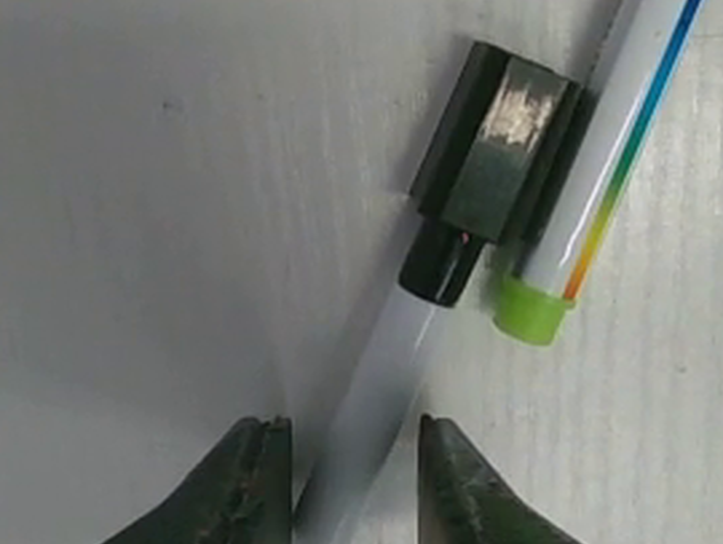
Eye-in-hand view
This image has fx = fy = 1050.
How far does the camera sit from the black cap seen at column 499, row 148 in metres? Round it. 0.13 metres.
distance from the black cap seen at column 499, row 148 to the surface at column 236, row 312 in metres? Round it. roughly 0.04 metres
Determine whether the green-ended pen seen at column 673, row 9 is positioned at a distance of less than 0.2 metres from the camera. Yes or no? yes
What's farther from the viewpoint: the surface at column 245, row 448 or the surface at column 611, row 347? The surface at column 611, row 347.
Need depth of the surface at column 87, row 41 from the camera. I need it in metres. Round it. The camera is 0.14 metres from the surface at column 87, row 41.
What depth would a depth sensor at the camera report for the surface at column 236, row 312 in metres? Round it. Maybe 0.15 metres.
In this picture, how far from the camera is the surface at column 167, row 322 in metres? Round it. I'd estimate 0.15 metres.
